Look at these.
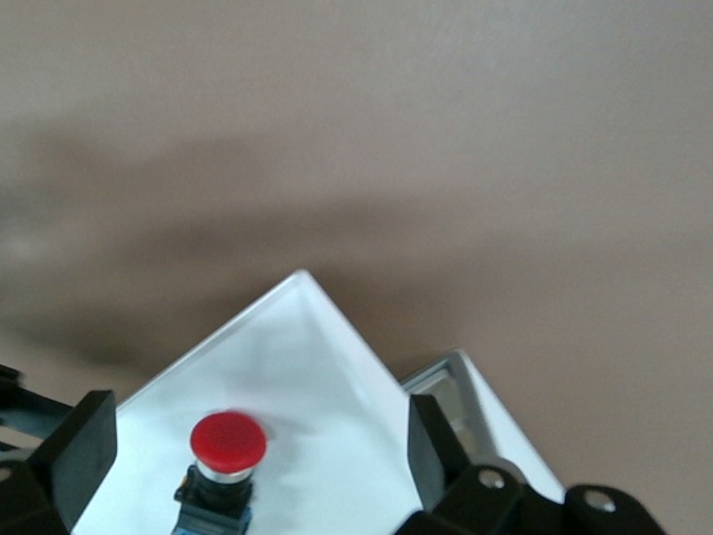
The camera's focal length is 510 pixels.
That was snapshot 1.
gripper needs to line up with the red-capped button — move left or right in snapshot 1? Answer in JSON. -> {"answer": "left"}
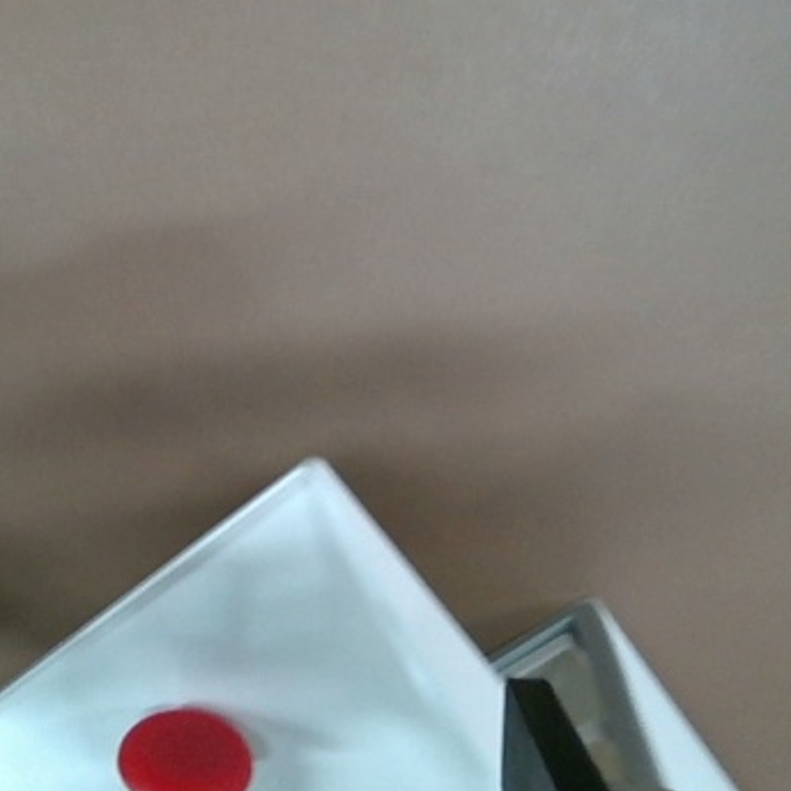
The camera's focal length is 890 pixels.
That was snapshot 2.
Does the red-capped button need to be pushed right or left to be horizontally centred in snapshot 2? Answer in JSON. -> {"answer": "right"}
